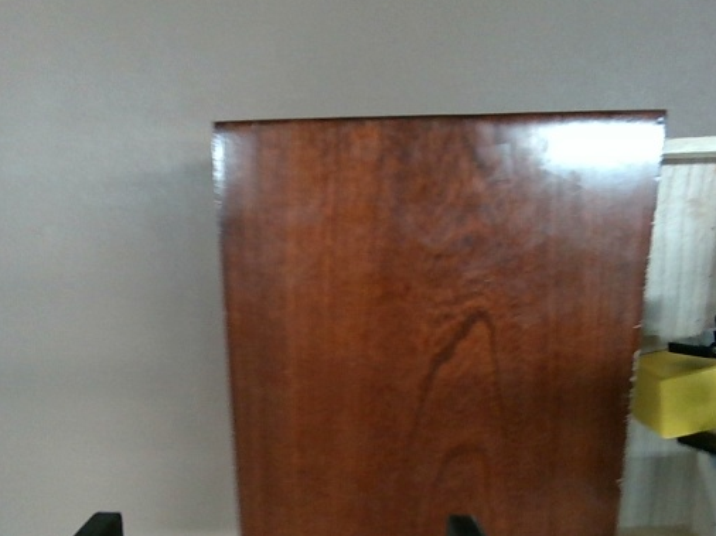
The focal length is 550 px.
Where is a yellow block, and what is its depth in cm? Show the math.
Pixel: (684, 392)
Edge pixels: (682, 355), (682, 434)
Span in the image = 434 − 355 = 79 px
Physical span ≈ 5.8 cm
Distance from the camera = focal length × physical span ÷ span in the image = 550 × 5.8 ÷ 79 = 40.4 cm
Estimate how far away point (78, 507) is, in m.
0.620
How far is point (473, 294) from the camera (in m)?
0.332
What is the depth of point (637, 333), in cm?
33.6
